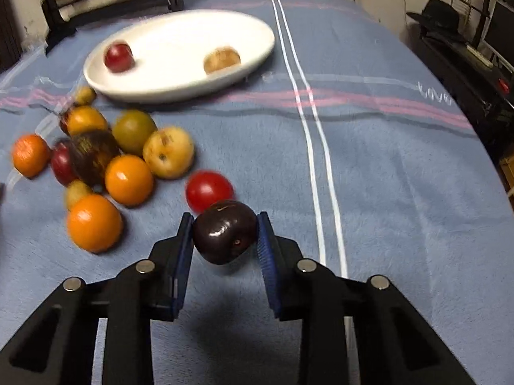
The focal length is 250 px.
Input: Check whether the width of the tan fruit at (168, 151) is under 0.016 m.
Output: No.
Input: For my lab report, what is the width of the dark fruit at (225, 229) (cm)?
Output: 3.2
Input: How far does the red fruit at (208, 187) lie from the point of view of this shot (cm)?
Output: 15.2
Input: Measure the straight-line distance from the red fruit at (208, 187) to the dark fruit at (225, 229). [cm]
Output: 4.8
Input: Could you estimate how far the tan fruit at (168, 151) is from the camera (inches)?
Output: 6.7
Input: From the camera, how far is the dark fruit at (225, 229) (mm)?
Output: 107
